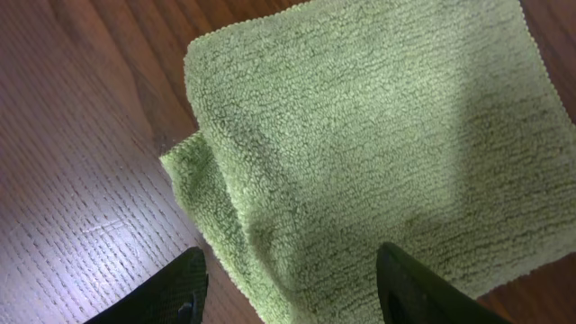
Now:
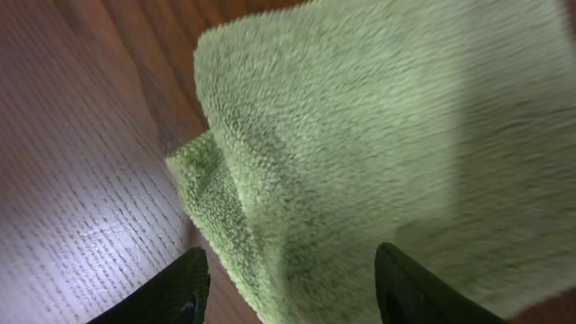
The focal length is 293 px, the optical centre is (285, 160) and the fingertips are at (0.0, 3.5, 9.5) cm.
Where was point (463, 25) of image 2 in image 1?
[430, 27]
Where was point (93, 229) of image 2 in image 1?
[94, 226]
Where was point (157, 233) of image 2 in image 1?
[155, 228]
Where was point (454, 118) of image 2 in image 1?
[427, 110]
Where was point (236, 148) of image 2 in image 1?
[223, 145]
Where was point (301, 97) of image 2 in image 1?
[283, 96]
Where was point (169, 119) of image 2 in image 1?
[163, 120]
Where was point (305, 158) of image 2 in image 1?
[288, 153]
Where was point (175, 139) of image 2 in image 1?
[169, 139]
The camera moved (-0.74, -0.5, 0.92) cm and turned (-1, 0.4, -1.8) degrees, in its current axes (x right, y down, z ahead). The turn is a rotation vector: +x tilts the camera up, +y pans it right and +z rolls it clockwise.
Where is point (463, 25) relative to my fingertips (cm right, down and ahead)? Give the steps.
Match in image 1: (430, 27)
Lens distortion: small
Corrected for the turn = (430, 27) rotated by (1, -0.4, 1.8) degrees = (433, 26)
Disparity in x = 433 − 463 = -30 px
Pixels from centre = 433 − 285 = 148 px
Depth = (focal length × move right − pixels from centre × move ahead) / disparity = (293 × (-0.74) − 148 × 0.92) / (-30) = (-216.82 − 136.16) / (-30) = -352.98 / (-30) = 11.8 cm
Right of the camera = (x − centre x) × depth / focal length = (463 − 285) × 11.8 / 293 = 7.2 cm
Down from the camera = (y − centre y) × depth / focal length = (25 − 160) × 11.8 / 293 = -5.4 cm
From the fingertips = (right, down, depth) − fingertips = (7.2, -5.4, 11.8) − (0.0, 3.5, 9.5) = (7.2, -8.9, 2.3) cm
Would the fingertips close on that exact spot? no
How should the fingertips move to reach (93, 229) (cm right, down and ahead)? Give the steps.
Match in image 1: (94, 226)
Lens distortion: small
Corrected for the turn = (94, 226) rotated by (1, -0.4, 1.8) degrees = (90, 215)
Disparity in y = 215 − 229 = -14 px
Pixels from centre = 215 − 160 = 55 px
Depth = (focal length × move down − pixels from centre × move ahead) / disparity = (293 × (-0.5) − 55 × 0.92) / (-14) = (-146.5 − 50.6) / (-14) = -197.1 / (-14) = 14.1 cm
Right of the camera ≈ -9.4 cm
Down from the camera ≈ 3.3 cm
From the fingertips = (right, down, depth) − fingertips = (-9.4, 3.3, 14.1) − (0.0, 3.5, 9.5) = (-9.4, -0.2, 4.6) cm
Would the fingertips close on that exact spot? no
